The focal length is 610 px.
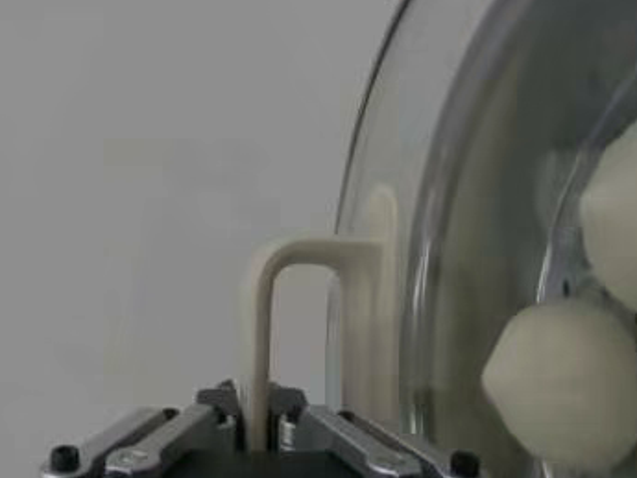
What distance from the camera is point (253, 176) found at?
526 millimetres

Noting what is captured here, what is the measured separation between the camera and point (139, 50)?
521mm

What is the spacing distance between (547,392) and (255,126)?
35.2 cm

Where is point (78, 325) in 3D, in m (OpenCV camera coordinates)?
(-0.199, 0.072, 0.481)

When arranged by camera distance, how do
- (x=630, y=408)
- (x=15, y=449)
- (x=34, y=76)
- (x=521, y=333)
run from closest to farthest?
1. (x=630, y=408)
2. (x=521, y=333)
3. (x=15, y=449)
4. (x=34, y=76)

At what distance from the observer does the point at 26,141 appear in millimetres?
490

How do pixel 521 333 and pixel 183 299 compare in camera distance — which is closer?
pixel 521 333

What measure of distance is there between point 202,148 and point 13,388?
25.5 cm

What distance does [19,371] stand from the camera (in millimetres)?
466

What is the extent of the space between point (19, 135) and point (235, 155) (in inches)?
7.37

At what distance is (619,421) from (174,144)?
390 millimetres

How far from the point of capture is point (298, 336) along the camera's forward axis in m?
0.52

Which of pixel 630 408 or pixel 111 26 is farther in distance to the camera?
pixel 111 26

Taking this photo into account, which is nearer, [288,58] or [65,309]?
[65,309]

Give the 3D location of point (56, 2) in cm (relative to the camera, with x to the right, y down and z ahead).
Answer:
(-23.3, -21.0, 51.1)

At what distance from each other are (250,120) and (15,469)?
35.1 cm

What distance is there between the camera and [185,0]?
1.753 ft

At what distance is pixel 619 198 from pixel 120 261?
385 millimetres

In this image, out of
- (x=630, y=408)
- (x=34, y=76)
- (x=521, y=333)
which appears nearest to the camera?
(x=630, y=408)

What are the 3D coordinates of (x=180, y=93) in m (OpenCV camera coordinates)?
(-0.122, -0.128, 0.523)

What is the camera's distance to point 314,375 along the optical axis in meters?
0.52

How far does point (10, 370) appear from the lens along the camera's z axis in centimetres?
46.5

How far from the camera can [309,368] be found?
51.8 centimetres
